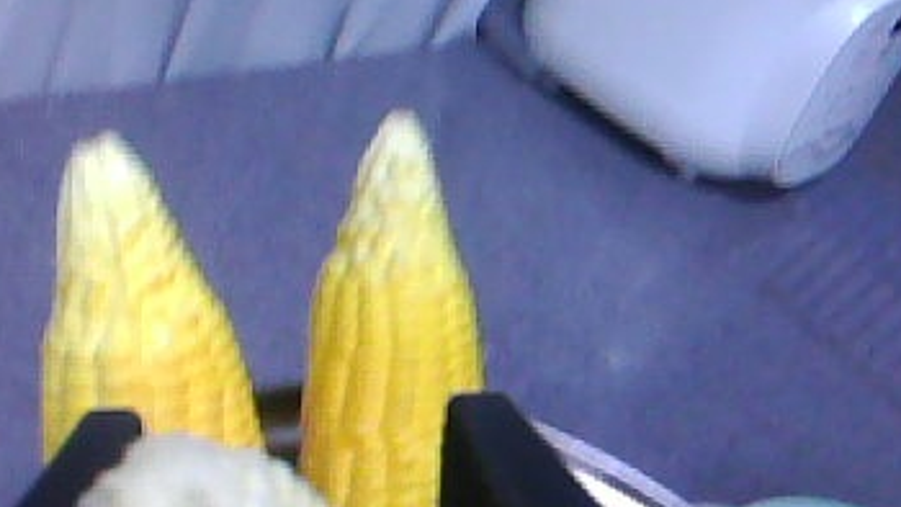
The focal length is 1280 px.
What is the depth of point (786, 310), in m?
0.730
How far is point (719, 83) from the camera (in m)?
0.770
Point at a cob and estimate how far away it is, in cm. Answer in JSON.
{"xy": [395, 310], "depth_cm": 28.7}
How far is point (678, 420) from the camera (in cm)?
61.3
